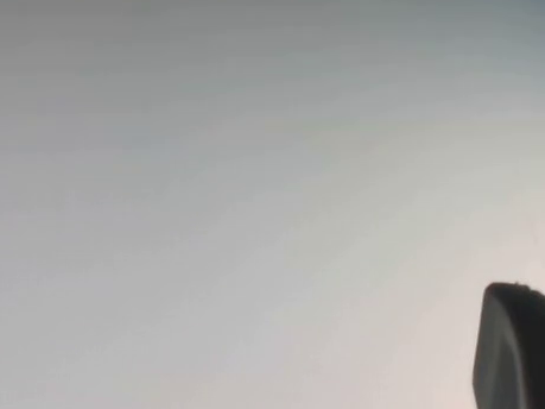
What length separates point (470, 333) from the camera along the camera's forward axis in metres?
0.42

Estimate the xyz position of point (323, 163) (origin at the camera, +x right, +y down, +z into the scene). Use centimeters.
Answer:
(3.5, -2.8, 49.4)

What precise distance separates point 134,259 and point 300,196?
0.12 m

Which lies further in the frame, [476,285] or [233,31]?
[233,31]

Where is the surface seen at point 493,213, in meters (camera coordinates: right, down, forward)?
(0.144, 0.006, 0.475)

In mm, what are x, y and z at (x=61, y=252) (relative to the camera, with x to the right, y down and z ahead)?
(-128, 29, 438)

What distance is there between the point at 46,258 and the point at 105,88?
0.497 ft

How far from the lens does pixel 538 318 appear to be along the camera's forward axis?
103 millimetres

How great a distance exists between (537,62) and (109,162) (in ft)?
1.12

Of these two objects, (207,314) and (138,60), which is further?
(138,60)

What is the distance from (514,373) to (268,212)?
0.37 meters

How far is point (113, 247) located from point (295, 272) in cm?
11.2

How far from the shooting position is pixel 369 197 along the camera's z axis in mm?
478

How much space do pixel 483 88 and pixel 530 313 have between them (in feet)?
1.56

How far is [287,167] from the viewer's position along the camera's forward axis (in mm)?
491

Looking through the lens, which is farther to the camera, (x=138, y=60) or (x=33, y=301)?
(x=138, y=60)

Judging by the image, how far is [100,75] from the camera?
53.7 cm

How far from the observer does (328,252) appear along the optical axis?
0.45m

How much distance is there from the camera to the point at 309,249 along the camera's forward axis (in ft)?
1.47

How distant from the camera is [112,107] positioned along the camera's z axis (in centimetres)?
51.7

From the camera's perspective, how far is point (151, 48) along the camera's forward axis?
560 millimetres
